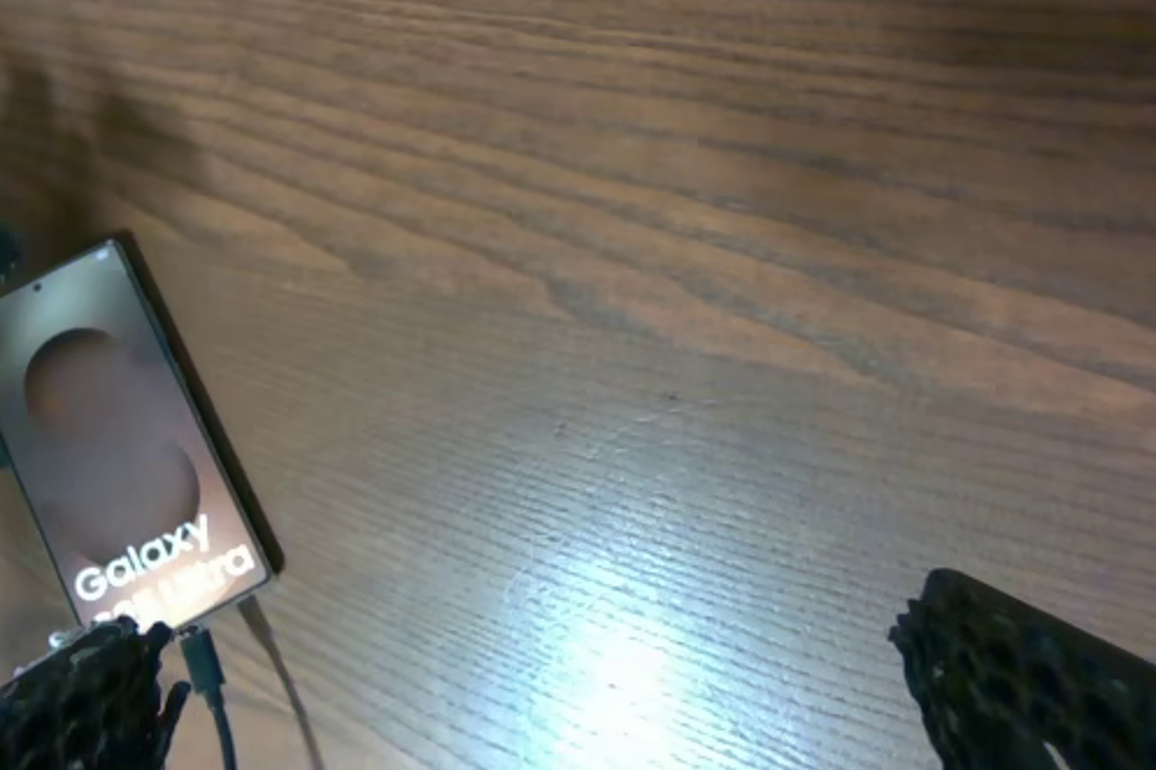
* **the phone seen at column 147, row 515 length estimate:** 16.2 cm
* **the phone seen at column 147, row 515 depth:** 31.3 cm
